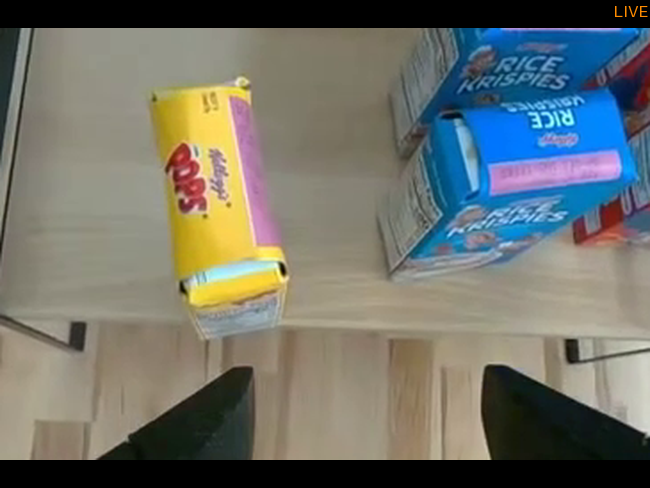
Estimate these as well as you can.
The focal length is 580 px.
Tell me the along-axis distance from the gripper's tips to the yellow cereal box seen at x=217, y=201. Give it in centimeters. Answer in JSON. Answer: {"answer_cm": 9.1}
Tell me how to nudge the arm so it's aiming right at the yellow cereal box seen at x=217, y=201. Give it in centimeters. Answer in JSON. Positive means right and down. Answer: {"right_cm": -4.5, "down_cm": -1.7}
